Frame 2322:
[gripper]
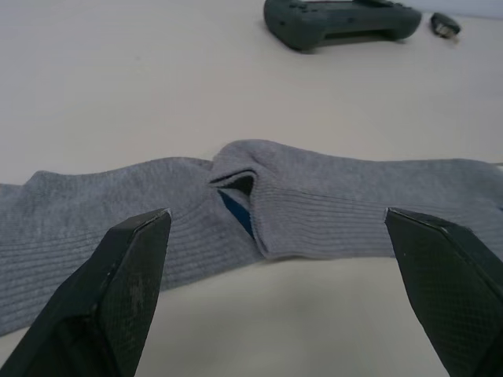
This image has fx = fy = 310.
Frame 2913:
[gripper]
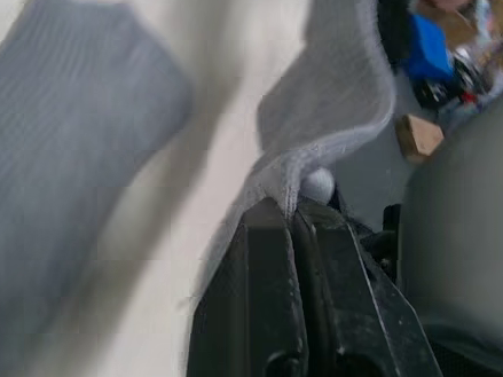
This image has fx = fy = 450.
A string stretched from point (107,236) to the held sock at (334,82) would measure one hundred twenty-four millimetres.
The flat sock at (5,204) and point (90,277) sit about forty-five millimetres from each other.
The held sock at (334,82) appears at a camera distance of one hundred twenty-eight millimetres.
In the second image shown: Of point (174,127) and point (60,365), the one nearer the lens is point (60,365).
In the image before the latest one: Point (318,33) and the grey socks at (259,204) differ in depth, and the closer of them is the grey socks at (259,204).
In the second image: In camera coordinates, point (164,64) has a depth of two hundred fifty-nine millimetres.
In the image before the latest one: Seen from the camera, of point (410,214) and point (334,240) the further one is point (334,240).
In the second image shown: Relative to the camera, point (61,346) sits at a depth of one hundred seventy-three millimetres.
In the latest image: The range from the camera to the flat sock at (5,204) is one hundred seventy-three millimetres.
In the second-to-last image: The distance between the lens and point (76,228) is one hundred thirty-four millimetres.
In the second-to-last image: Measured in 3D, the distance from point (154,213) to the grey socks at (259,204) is seventy-one millimetres.
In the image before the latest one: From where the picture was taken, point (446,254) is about seventy millimetres away.
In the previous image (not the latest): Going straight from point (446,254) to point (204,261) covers ninety-six millimetres.
